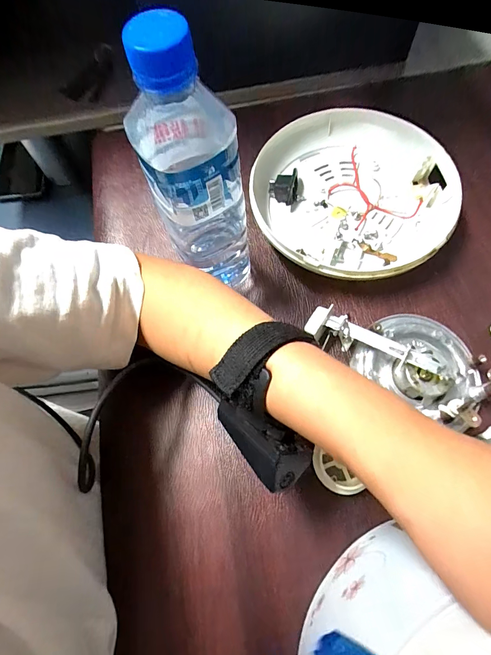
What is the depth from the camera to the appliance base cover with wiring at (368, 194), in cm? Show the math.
Opposite edges: (248, 194), (462, 194)
True size parallel to the image plane ≈ 22.3 cm
Apparent size = 462 - 248 = 214 px
Focal length ≈ 350 px
Distance from the camera = focal length × true size / apparent size = 350 × 22.3 / 214 = 36.5 cm
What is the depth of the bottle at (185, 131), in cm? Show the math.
Opposite edges: (136, 14), (247, 284)
True size parallel to the image plane ≈ 22.3 cm
Apparent size = √((247 - 136)² + (284 - 14)²) = 292 px
Distance from the camera = focal length × true size / apparent size = 350 × 22.3 / 292 = 26.7 cm
